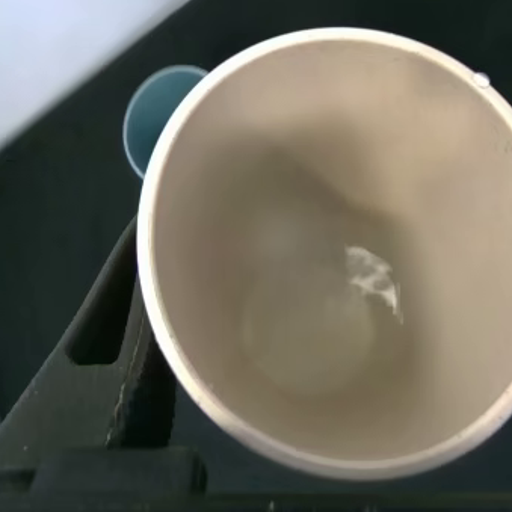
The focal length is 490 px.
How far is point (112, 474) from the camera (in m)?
0.061
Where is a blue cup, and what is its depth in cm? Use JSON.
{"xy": [160, 94], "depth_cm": 29.8}
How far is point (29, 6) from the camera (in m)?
0.357
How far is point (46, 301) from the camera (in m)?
0.437
